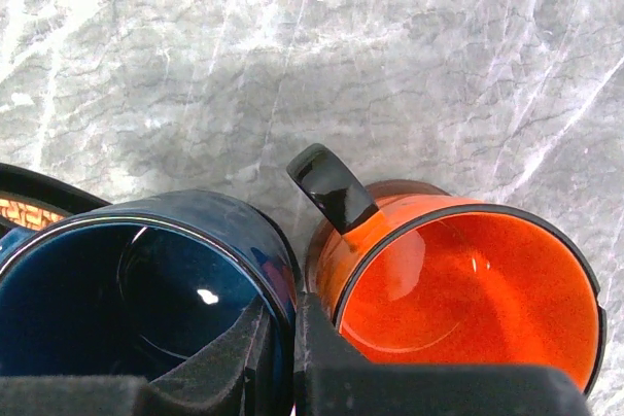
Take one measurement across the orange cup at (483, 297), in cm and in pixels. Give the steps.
Real size ≈ 12.2 cm
Endpoints: (312, 242), (604, 337)
Size in pixels = √((604 − 312)² + (337 − 242)²) = 307 px
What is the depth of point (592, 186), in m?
0.226
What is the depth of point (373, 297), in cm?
21.8
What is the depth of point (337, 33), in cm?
20.3
